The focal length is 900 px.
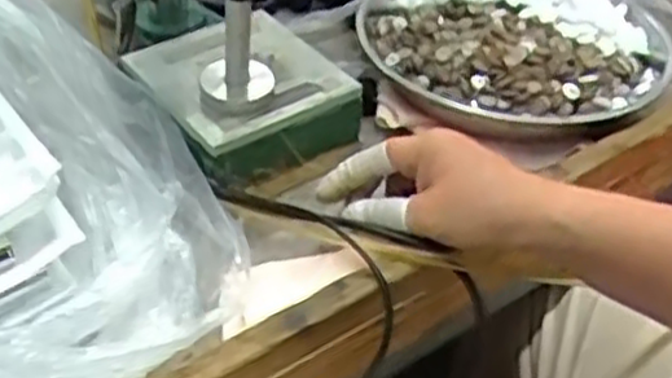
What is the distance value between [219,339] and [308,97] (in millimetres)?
190

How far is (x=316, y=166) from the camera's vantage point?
2.008 feet

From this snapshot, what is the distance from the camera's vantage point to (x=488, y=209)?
0.495 metres

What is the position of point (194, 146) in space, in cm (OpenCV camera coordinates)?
(-8.7, -2.6, 54.8)

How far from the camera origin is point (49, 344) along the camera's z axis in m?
0.424

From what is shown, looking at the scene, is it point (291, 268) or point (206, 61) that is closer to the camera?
point (291, 268)

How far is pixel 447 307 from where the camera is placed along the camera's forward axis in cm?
56.9

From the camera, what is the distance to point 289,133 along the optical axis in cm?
58.9

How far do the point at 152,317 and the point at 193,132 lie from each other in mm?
137

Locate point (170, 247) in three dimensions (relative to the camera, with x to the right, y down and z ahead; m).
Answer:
(-0.095, 0.034, 0.511)

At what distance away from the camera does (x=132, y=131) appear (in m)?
0.548

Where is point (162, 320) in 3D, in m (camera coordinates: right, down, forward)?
(-0.093, 0.071, 0.477)

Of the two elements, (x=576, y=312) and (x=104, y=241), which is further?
(x=576, y=312)

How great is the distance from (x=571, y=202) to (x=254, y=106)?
20.1 centimetres

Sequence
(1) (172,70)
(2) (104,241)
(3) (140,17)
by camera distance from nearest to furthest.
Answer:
1. (2) (104,241)
2. (1) (172,70)
3. (3) (140,17)

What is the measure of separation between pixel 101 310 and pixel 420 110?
296mm

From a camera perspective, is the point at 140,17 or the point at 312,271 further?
the point at 140,17

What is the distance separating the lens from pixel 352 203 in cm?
53.9

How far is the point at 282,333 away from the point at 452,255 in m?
0.116

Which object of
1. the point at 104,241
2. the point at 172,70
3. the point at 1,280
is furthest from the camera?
the point at 172,70

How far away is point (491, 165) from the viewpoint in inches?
19.98

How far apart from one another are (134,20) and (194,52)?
68 millimetres

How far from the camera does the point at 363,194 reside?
1.829 feet
